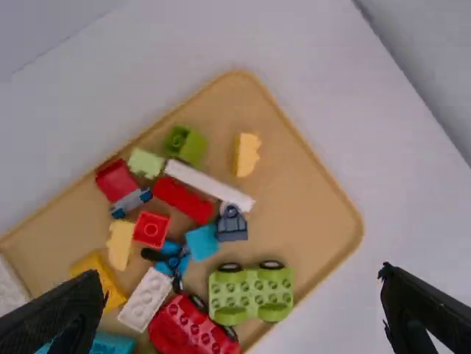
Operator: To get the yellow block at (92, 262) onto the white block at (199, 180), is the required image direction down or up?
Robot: up
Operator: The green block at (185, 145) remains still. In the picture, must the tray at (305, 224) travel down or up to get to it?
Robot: up
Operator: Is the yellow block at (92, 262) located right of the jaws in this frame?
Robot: nope
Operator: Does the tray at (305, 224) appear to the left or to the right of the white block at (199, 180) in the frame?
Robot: right
